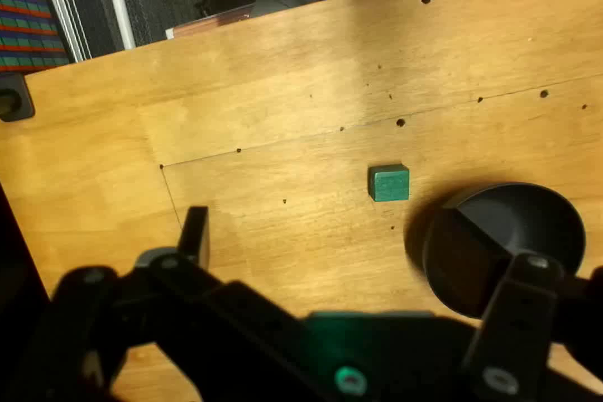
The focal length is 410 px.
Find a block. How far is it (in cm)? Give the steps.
Position in the image: (389, 177)
Edges: (387, 165), (390, 200)
Size in the image = sqrt((390 - 387)^2 + (200 - 165)^2) = 35 px
Physical size ≈ 4.3 cm
Distance from the camera = focal length * physical size / size in the image = 410 * 4.3 / 35 = 50.4 cm
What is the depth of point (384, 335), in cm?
8.9
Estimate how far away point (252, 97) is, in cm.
48.7
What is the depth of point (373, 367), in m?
0.073
